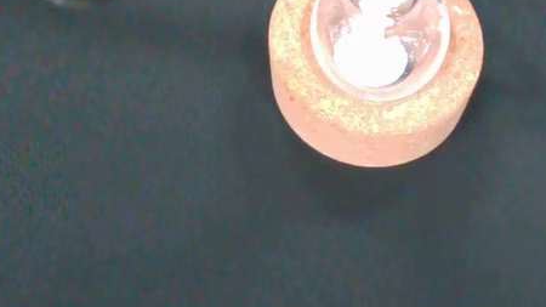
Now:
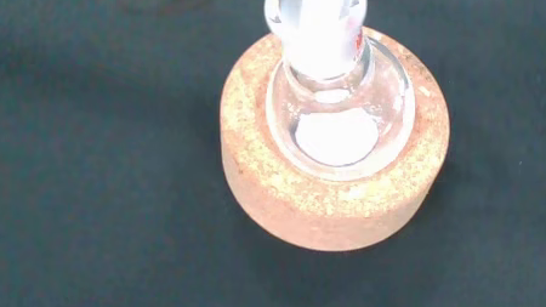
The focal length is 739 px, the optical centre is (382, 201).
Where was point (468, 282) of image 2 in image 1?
[507, 188]
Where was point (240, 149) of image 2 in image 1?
[290, 77]
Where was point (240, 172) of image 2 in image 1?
[291, 99]
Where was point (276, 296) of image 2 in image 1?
[331, 211]
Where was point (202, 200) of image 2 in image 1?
[257, 127]
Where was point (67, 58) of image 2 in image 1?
[122, 1]
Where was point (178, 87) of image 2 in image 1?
[226, 22]
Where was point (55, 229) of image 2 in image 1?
[130, 161]
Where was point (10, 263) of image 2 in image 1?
[94, 193]
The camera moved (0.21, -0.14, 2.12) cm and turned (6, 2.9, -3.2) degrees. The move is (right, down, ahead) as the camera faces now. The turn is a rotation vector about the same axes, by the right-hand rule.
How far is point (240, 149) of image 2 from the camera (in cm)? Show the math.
In image 1: (290, 77)
Lens distortion: small
With the camera's turn undone = (290, 77) rotated by (-6, -2.9, 3.2) degrees = (258, 149)
Shift in x = 258 - 240 = 18 px
Pixels from centre = 258 - 382 = -124 px
Depth = (focal length * move right - pixels from centre * move ahead) / shift = (739 * 0.21 - (-124) * 2.12) / 18 = (155.19 - (-262.88)) / 18 = 418.07 / 18 = 23.2 cm
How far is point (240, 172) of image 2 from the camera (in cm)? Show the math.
In image 1: (291, 99)
Lens distortion: small
With the camera's turn undone = (291, 99) rotated by (-6, -2.9, 3.2) degrees = (257, 171)
Shift in x = 257 - 240 = 17 px
Pixels from centre = 257 - 382 = -125 px
Depth = (focal length * move right - pixels from centre * move ahead) / shift = (739 * 0.21 - (-125) * 2.12) / 17 = (155.19 - (-265)) / 17 = 420.19 / 17 = 24.7 cm
